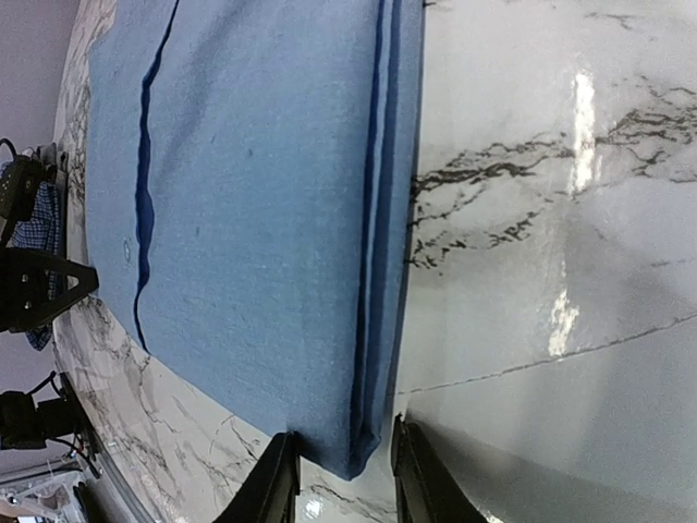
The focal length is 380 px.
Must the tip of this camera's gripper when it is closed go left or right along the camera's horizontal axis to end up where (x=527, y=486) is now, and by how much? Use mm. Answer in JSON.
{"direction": "right", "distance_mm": 45}

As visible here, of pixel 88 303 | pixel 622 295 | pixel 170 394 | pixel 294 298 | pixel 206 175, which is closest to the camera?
pixel 622 295

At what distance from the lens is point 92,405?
0.372 metres

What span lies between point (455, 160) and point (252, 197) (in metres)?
0.066

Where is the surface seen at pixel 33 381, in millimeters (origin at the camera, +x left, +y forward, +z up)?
(652, 583, -262)

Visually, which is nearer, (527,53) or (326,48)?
(527,53)

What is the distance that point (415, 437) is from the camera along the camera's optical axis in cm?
8.6

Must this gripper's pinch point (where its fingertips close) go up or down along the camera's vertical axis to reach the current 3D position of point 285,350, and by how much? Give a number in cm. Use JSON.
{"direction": "up", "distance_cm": 2.3}

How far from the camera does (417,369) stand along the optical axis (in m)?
0.093

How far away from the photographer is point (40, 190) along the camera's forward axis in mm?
347

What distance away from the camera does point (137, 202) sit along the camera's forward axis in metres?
0.191

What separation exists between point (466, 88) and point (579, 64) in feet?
0.092

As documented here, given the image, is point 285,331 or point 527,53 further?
point 285,331

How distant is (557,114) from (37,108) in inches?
30.54

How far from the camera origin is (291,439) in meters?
0.087

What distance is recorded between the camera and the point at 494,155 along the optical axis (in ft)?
0.255

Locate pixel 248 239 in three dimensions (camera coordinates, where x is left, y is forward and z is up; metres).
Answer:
(0.030, 0.121, 0.006)

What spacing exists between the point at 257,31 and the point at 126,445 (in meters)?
0.348

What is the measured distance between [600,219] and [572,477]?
0.060 m

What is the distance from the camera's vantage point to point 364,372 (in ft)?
0.319

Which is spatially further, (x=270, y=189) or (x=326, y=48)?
(x=270, y=189)

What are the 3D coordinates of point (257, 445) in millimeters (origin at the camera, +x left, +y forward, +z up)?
(34, 140, -77)

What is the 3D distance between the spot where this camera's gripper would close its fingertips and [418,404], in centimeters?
2.4

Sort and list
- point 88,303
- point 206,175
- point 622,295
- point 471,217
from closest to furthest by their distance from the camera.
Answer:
point 622,295 < point 471,217 < point 206,175 < point 88,303

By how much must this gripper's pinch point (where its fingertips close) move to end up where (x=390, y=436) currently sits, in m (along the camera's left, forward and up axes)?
(-0.013, 0.006, 0.001)

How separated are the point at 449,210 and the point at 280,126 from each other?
0.056 m

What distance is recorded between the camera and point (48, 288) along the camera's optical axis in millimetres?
252
